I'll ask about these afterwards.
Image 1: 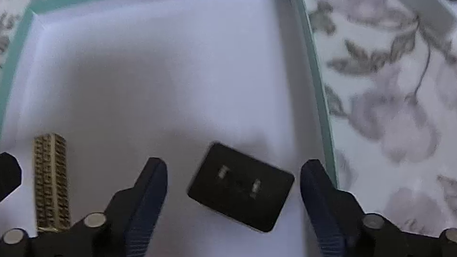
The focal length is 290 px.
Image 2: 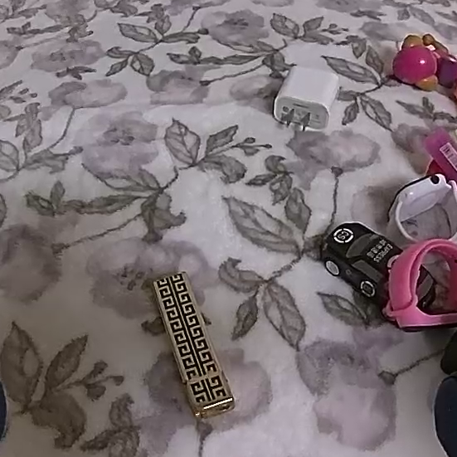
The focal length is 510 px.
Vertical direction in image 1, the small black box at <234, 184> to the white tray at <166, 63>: up.
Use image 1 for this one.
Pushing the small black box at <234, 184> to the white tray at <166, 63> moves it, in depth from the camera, farther
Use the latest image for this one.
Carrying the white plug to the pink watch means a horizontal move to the right in the frame.
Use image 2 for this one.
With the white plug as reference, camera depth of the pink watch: closer.
